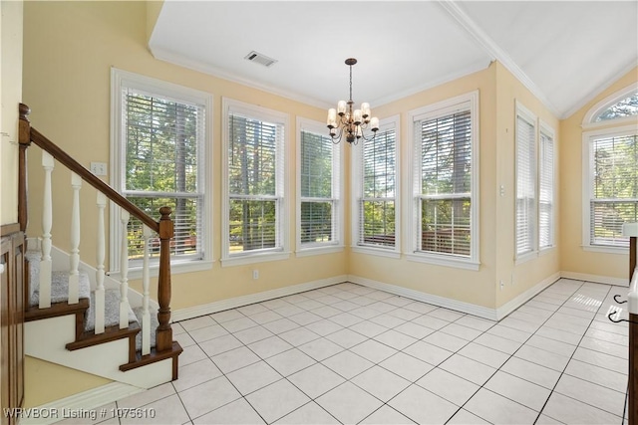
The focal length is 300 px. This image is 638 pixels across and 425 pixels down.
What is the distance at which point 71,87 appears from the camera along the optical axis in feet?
8.93

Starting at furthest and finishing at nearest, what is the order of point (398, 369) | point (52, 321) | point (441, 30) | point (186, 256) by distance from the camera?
point (186, 256) > point (441, 30) > point (398, 369) > point (52, 321)

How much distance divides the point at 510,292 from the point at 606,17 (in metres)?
3.18

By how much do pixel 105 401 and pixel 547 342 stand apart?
3573 millimetres

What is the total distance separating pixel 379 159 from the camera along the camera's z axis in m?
4.64

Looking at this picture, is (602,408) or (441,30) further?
(441,30)

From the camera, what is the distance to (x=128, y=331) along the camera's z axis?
199cm

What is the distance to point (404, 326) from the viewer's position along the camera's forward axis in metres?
3.16

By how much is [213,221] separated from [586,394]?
3576 mm

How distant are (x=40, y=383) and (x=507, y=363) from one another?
3.21 m

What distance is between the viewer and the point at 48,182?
1815mm

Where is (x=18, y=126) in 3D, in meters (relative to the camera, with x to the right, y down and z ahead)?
(-1.78, -0.51, 1.79)

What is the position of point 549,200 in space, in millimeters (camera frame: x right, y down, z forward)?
(3800, -197, 4973)

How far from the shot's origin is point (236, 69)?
361 cm

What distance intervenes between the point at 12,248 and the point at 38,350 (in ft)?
2.11

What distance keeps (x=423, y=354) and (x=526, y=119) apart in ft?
11.5

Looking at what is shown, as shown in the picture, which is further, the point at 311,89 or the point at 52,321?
the point at 311,89

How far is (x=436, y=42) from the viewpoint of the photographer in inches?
120

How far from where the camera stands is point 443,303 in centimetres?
380

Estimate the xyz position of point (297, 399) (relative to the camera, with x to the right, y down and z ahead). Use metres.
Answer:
(-0.14, 1.22, 1.97)

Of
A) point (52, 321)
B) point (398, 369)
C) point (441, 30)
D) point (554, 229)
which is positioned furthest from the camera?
point (554, 229)

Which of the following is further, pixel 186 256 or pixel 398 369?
pixel 186 256

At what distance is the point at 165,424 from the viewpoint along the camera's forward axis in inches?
68.2
